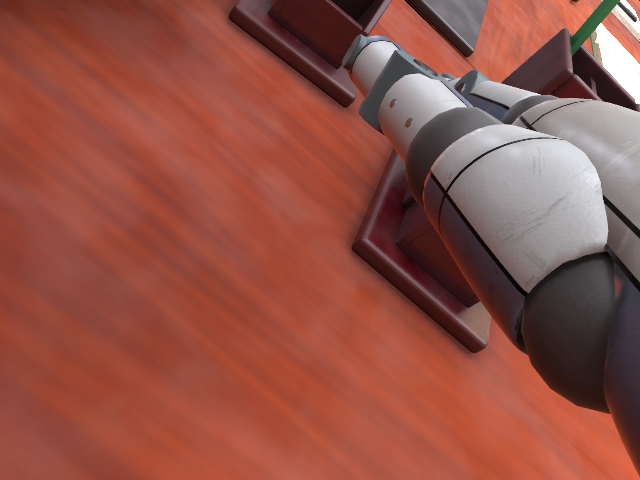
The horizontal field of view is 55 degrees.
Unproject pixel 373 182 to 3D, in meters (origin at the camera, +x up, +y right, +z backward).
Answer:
(0.036, 0.034, -0.387)

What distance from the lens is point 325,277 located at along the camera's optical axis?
1.015 feet

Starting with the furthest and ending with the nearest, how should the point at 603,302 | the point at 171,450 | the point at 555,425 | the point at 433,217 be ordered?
the point at 555,425 > the point at 171,450 > the point at 433,217 > the point at 603,302

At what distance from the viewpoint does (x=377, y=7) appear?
393 millimetres

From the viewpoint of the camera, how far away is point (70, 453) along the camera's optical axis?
7.47 inches

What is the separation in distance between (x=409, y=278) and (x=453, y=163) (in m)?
0.233

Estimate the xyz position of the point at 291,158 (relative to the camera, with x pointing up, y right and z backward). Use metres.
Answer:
(0.046, -0.016, -0.347)

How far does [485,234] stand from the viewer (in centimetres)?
9.2

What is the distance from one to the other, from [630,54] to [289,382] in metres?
1.377

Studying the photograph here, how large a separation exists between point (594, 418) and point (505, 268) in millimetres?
365

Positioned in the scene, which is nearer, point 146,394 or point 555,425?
point 146,394

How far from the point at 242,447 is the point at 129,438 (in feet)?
0.144

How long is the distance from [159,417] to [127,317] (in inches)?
1.54

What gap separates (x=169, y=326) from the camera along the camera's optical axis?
237 millimetres

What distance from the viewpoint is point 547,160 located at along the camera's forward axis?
93 millimetres

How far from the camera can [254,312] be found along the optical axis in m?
0.267

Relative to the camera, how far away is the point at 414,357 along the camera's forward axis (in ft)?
1.045

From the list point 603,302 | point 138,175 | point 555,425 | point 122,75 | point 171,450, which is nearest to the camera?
point 603,302

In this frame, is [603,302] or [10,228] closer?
[603,302]

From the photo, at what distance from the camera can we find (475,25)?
67.6cm

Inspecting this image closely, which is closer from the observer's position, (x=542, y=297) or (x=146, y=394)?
(x=542, y=297)

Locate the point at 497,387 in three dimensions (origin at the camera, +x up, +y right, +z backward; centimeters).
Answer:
(-8.5, 10.2, -35.0)

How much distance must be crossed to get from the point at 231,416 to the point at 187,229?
8.4 cm
